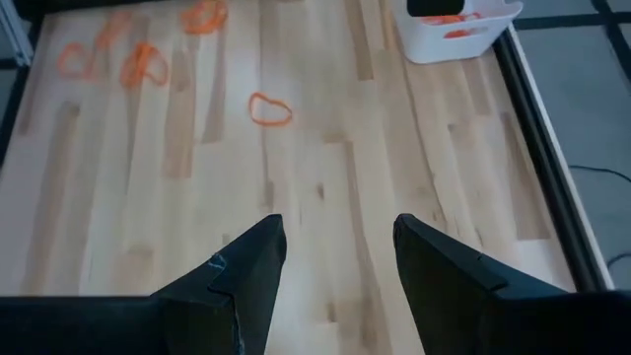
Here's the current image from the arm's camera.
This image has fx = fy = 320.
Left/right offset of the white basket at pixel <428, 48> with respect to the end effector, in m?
The left-right offset of the white basket at pixel <428, 48> with respect to the end effector is 0.148 metres to the right.
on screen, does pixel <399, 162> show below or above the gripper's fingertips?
In the 2D image, pixel <399, 162> is above the gripper's fingertips.
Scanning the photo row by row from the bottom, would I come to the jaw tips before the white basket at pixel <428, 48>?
Yes.
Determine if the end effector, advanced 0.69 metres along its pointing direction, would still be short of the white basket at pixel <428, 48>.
no
